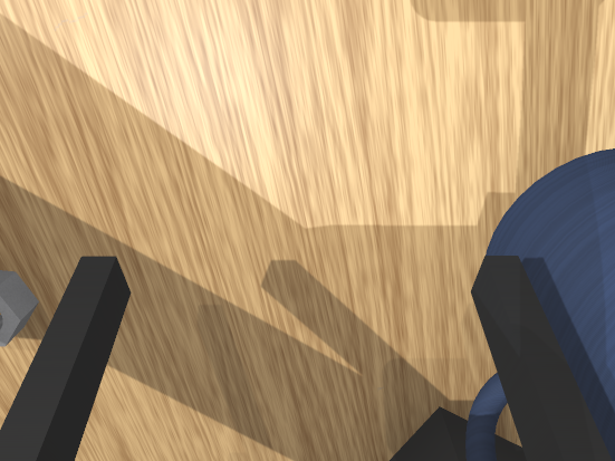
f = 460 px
<question>Please compare the point at [340, 407] and the nut at [0, 294] and say which is nearer to the camera.</question>
<answer>The nut at [0, 294].</answer>
<question>Is the point at [524, 61] less than 3.5 in from the camera? Return a boolean.</question>
<answer>False</answer>
<question>Are the camera and the point at [461, 13] more than 10 in apart? Return a boolean.</question>
<answer>False</answer>
<question>Please estimate how far the nut at [0, 294] lies from the point at [447, 140]. No need to be exact.</question>
<answer>7 in.</answer>
<question>The point at [228, 107] from the point at [569, 94], distance? No need to be exact.</question>
<answer>5 in.</answer>
<question>what depth is the point at [268, 61] at
No need to be exact.</question>
<answer>6 in.</answer>
<question>what is distance between the point at [268, 61] and the point at [340, 407]
No need to be exact.</question>
<answer>6 in.</answer>
<question>Estimate depth: the point at [228, 107]. No need to be exact.</question>
<answer>6 in.</answer>
